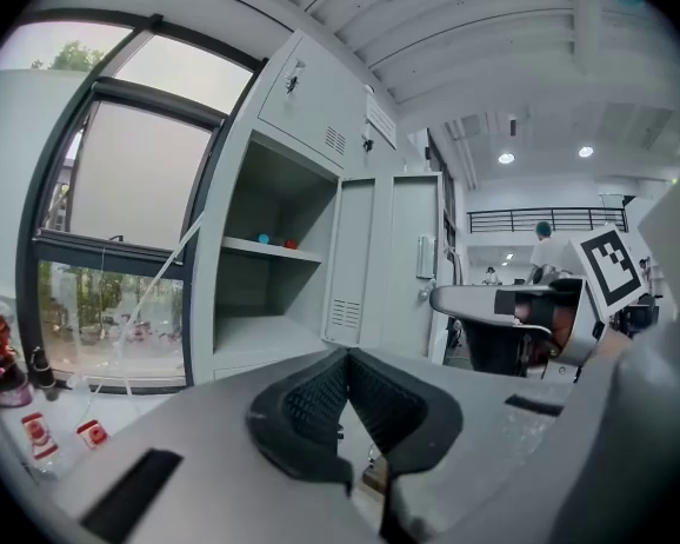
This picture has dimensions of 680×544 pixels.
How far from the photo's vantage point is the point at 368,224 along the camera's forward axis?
405 millimetres

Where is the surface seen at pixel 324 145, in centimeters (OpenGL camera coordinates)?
(-4.2, 32.0, -38.8)

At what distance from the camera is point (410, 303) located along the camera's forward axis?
361 mm

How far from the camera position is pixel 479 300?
0.12m

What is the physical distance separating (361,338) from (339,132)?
549 millimetres

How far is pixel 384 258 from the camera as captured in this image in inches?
14.94

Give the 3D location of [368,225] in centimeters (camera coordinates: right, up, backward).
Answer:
(6.8, 10.9, -40.5)

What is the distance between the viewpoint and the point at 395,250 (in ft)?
1.25

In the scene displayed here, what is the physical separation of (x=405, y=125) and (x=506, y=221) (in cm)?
614.1

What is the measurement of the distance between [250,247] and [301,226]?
0.27 metres

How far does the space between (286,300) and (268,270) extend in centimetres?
19.7

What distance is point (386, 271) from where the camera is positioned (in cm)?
37.6

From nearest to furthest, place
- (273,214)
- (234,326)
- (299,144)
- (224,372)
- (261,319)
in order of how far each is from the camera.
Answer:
(224,372)
(299,144)
(234,326)
(261,319)
(273,214)

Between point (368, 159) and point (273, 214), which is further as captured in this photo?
point (273, 214)

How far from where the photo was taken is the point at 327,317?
43.8 centimetres

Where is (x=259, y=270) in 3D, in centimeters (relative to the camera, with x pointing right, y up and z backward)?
(-33.0, 0.6, -69.3)

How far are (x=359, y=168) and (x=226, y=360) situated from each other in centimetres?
58.2

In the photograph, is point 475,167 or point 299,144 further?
point 475,167

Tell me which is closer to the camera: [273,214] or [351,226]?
[351,226]

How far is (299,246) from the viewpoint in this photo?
22.54 inches

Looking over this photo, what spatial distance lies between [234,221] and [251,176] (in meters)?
0.21

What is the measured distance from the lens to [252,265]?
2.203 feet

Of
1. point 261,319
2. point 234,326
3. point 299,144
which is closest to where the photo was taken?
point 299,144
